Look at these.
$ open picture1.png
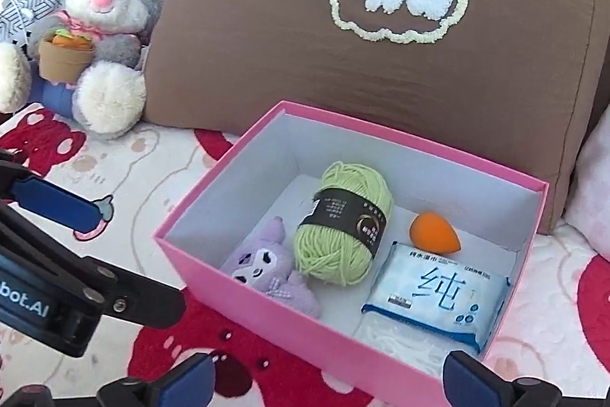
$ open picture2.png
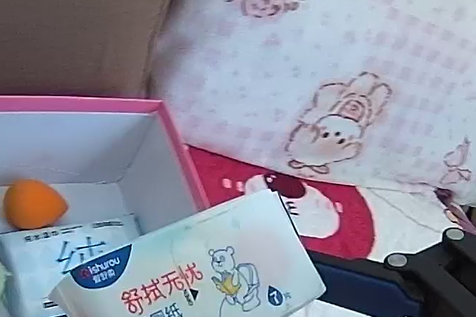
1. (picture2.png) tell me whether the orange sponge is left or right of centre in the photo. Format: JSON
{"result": "left"}
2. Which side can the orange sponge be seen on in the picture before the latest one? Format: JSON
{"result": "right"}
